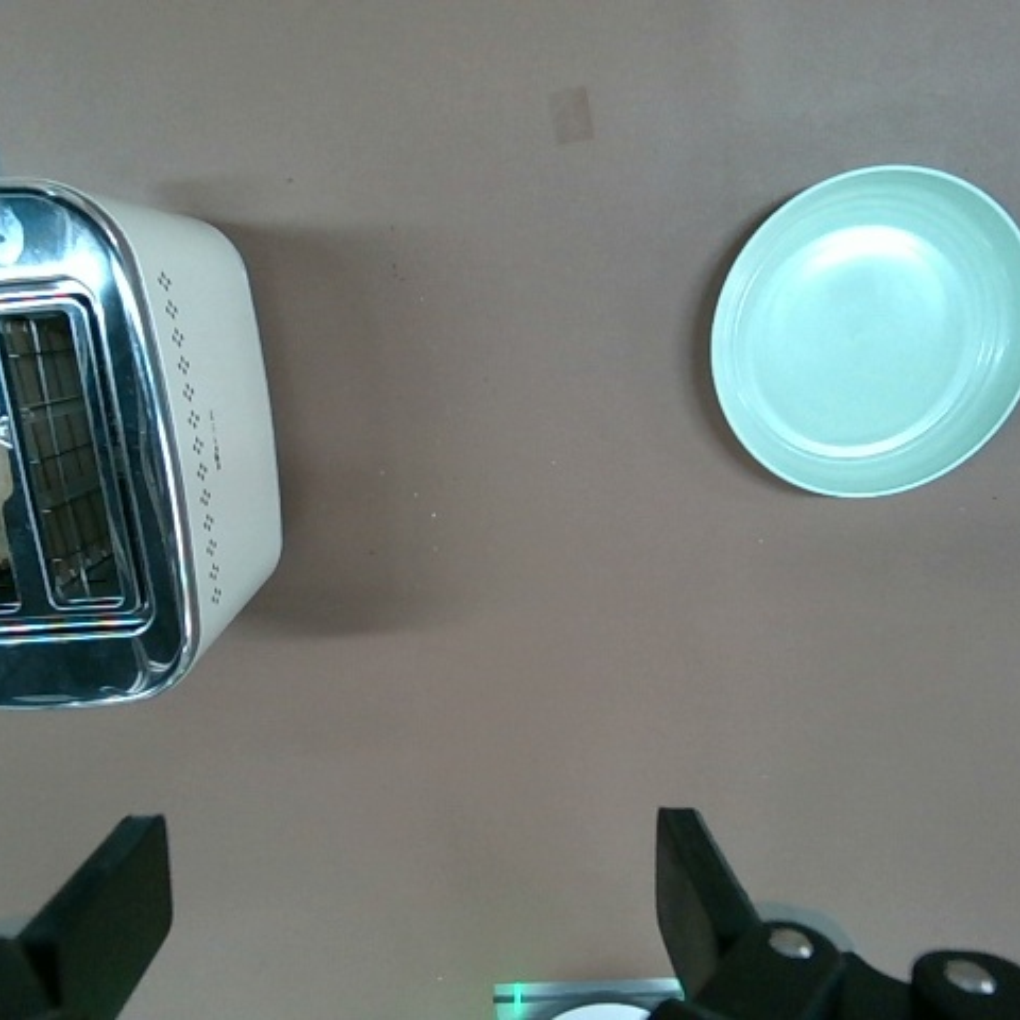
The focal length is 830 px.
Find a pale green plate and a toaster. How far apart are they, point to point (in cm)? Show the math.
Pale green plate: at (876, 330), depth ~ 51.9 cm
Toaster: at (190, 426), depth ~ 40.2 cm
Offset across the image ~ 40.1 cm
Depth offset = 51.9 - 40.2 = 11.7 cm
Total distance = sqrt(offset across the image**2 + depth offset**2) = sqrt(40.1**2 + 11.7**2) = 41.8 cm
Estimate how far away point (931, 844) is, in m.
0.618
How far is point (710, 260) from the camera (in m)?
0.516
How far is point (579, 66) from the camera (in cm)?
49.1
